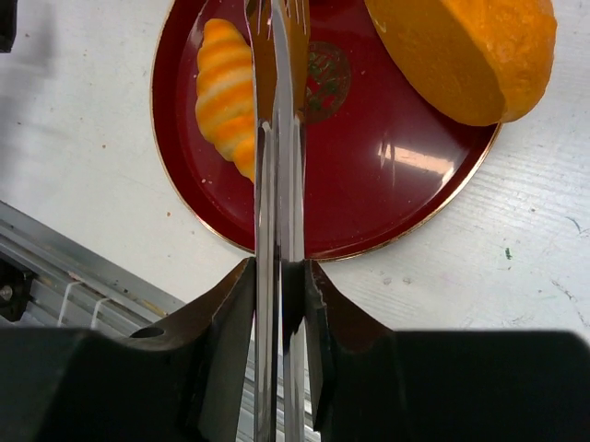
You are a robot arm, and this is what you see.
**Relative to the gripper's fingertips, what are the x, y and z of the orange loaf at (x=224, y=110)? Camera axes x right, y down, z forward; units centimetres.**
(-4.9, -10.8, 13.3)

